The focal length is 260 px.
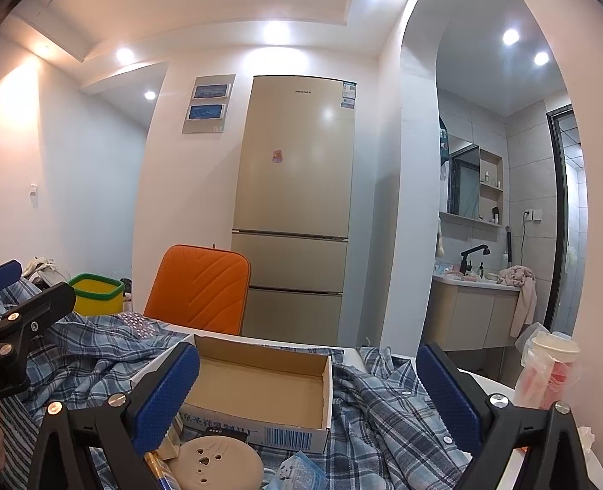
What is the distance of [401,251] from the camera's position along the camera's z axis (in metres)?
1.237

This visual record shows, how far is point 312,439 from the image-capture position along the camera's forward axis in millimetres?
211

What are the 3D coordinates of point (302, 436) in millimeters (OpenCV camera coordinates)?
(-1, 192, 212)

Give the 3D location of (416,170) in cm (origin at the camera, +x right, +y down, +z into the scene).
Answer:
(58.9, -39.6, 122.8)

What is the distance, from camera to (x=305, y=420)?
27.3cm

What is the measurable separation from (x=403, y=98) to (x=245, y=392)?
4.955 ft

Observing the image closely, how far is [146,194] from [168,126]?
21.07 inches

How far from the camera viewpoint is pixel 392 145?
1348 mm

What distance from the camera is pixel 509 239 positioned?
162.8 cm

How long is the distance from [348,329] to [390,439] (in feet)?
5.075

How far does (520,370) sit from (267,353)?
1970 mm

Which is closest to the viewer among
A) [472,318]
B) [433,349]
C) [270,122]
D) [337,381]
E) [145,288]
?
[433,349]

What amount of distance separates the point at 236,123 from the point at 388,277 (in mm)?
1396

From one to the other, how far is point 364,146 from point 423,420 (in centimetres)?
170.3

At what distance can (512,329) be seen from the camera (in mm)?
1228

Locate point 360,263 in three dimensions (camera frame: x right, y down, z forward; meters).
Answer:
(0.386, 0.120, 1.681)

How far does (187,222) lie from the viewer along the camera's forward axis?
5.429 feet

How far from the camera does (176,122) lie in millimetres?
1637

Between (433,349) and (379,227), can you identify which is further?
(379,227)

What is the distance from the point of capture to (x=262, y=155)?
114.6cm

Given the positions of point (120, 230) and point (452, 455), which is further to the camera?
point (120, 230)

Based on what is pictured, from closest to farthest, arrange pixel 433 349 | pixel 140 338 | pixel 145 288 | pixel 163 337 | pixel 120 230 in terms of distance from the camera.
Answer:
pixel 433 349 → pixel 140 338 → pixel 163 337 → pixel 145 288 → pixel 120 230
